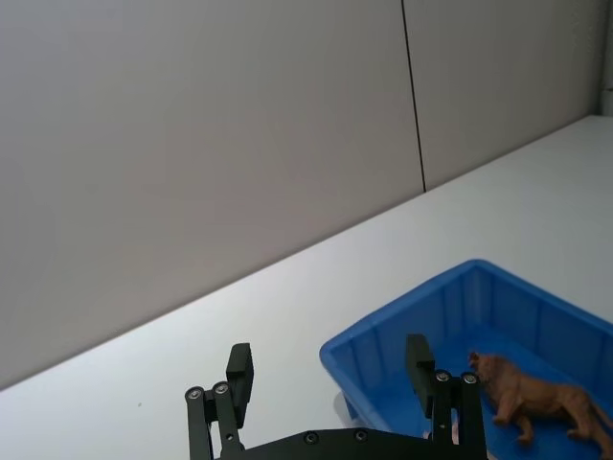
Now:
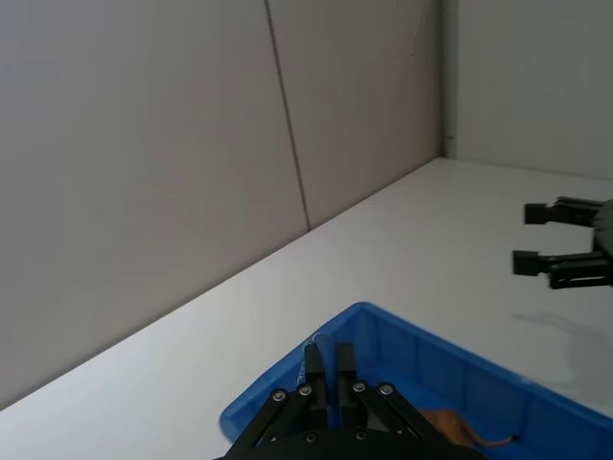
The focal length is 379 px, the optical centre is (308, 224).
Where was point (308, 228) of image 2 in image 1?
[425, 189]
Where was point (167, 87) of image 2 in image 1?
[289, 39]
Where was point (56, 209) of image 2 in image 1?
[192, 154]
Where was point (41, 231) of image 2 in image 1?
[180, 173]
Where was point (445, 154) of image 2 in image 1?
[602, 111]
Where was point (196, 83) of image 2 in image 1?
[317, 34]
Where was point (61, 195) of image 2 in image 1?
[196, 142]
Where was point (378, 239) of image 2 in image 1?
[504, 203]
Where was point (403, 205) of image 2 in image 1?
[538, 168]
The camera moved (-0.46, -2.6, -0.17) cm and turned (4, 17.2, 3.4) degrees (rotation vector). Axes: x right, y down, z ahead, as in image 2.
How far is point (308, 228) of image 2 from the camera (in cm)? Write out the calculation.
In image 1: (425, 189)
Lens distortion: small
Corrected for the turn = (425, 189) rotated by (-4, -17.2, -3.4) degrees = (306, 213)
Parallax in y = 213 - 228 = -15 px
Pixels from centre = 213 - 224 = -11 px
Depth = (focal length * move down - pixels from centre * move ahead) / parallax = (379 * (-2.6) - (-11) * (-0.17)) / (-15) = (-985.4 - 1.87) / (-15) = -987.27 / (-15) = 65.8 cm
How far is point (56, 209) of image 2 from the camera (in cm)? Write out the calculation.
In image 1: (192, 154)
Lens distortion: small
Corrected for the turn = (192, 154) rotated by (-4, -17.2, -3.4) degrees = (48, 184)
Parallax in y = 184 - 209 = -25 px
Pixels from centre = 184 - 224 = -40 px
Depth = (focal length * move down - pixels from centre * move ahead) / parallax = (379 * (-2.6) - (-40) * (-0.17)) / (-25) = (-985.4 - 6.8) / (-25) = -992.2 / (-25) = 39.7 cm
